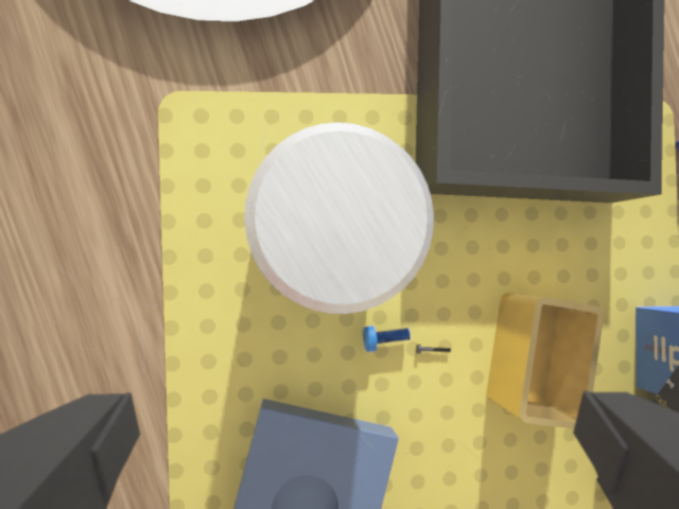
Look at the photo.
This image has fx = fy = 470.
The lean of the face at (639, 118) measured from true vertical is 0 degrees.
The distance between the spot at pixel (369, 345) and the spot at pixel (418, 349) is 3.4 centimetres.
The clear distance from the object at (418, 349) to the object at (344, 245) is 5.5 centimetres.
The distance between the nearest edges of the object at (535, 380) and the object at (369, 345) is 5.8 centimetres.
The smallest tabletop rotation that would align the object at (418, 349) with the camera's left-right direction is 4 degrees.
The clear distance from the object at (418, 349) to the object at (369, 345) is 0.8 centimetres.
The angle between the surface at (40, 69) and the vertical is 90 degrees.
